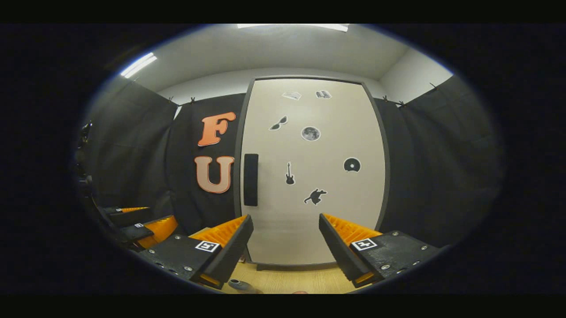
<question>how far away is the shut cabinet door at pixel x=309, y=212 from the camera in this shot</question>
<answer>309 millimetres, roughly.</answer>
<question>closer one? the spot at x=262, y=183 / the spot at x=223, y=150</question>
<answer>The spot at x=262, y=183, it seems.</answer>
<question>What distance is the spot at x=198, y=198 from the camera at?</question>
<answer>Looks like 875 millimetres.</answer>
<question>The shut cabinet door at pixel x=309, y=212 from the spot at x=352, y=246, distance?</question>
<answer>approx 249 millimetres</answer>
<question>The spot at x=325, y=206 nearer to the lens than the spot at x=202, y=114? Reply YES or NO.</question>
<answer>YES</answer>
<question>What distance is the spot at x=352, y=246 from the camera at?</question>
<answer>Maybe 70 millimetres.</answer>
<question>Depth of the spot at x=344, y=217 from the viewer?</question>
<answer>Roughly 301 millimetres from the viewpoint.</answer>
